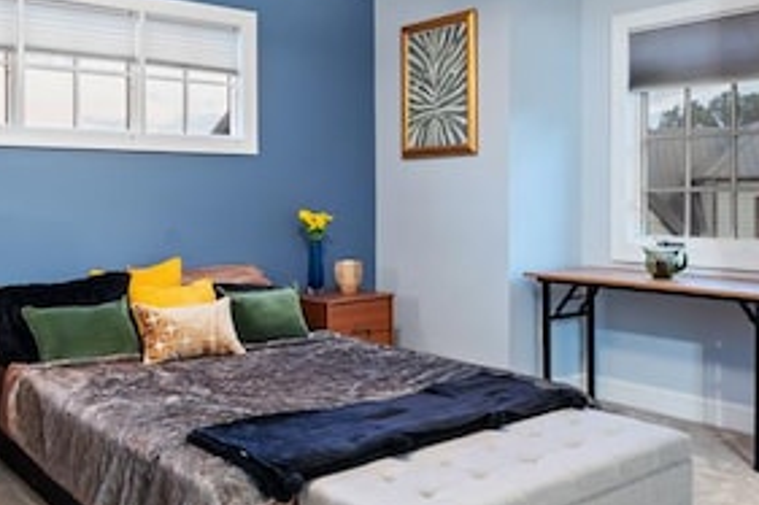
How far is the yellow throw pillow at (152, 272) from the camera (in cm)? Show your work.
Edges: (129, 278), (182, 270)
Real size ≈ 27.3 cm
Size in the image = √((182 - 129)² + (278 - 270)²) = 54 px
Focal length ≈ 810 px
Depth = focal length · real size / size in the image = 810 · 27.3 / 54 = 409.5 cm
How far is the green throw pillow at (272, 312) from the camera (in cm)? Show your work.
Edges: (231, 315), (305, 315)
Real size ≈ 36.1 cm
Size in the image = 305 - 231 = 74 px
Depth = focal length · real size / size in the image = 810 · 36.1 / 74 = 395.1 cm
